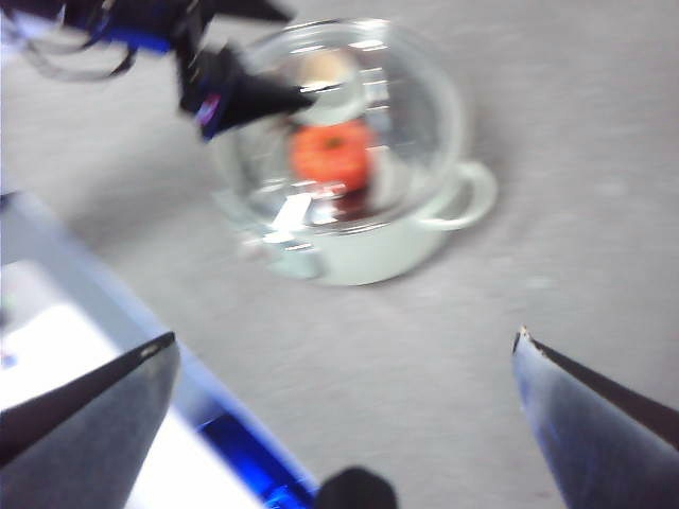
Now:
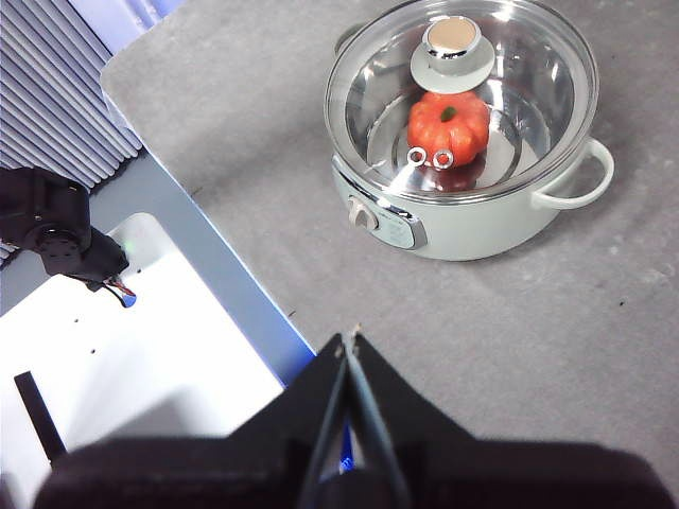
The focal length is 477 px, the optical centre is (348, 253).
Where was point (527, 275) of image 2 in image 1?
[427, 292]
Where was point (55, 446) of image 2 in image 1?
out of view
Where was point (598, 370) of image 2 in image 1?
[501, 377]
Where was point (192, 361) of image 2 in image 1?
hidden
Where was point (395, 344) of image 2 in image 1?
[307, 377]
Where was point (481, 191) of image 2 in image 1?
[372, 218]
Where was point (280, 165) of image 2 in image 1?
[172, 202]
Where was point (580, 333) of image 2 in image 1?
[481, 343]
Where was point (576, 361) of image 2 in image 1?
[480, 370]
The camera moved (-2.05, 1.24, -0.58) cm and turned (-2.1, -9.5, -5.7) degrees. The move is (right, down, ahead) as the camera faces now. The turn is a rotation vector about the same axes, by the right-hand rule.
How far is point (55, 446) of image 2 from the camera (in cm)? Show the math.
Same point in image 1: out of view, so can't triangulate
Estimated depth ≈ 34.3 cm
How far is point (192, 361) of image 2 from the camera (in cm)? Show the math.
Same point in image 1: hidden, so can't triangulate
Estimated depth ≈ 52.1 cm
